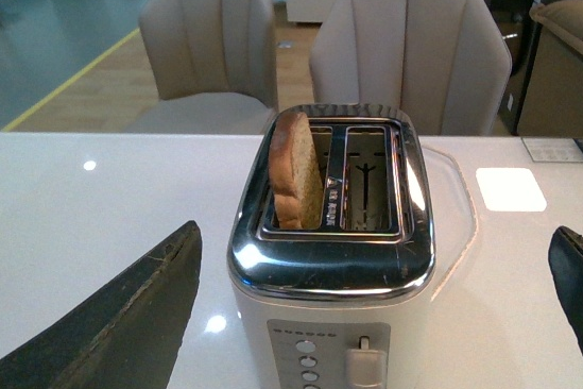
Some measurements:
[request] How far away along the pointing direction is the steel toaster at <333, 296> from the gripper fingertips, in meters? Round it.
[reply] Approx. 0.11 meters
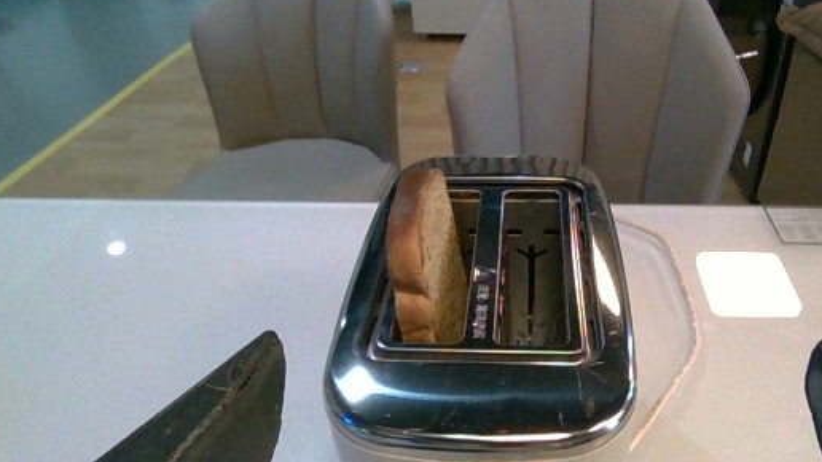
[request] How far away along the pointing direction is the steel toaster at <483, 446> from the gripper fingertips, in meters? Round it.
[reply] Approx. 0.11 meters
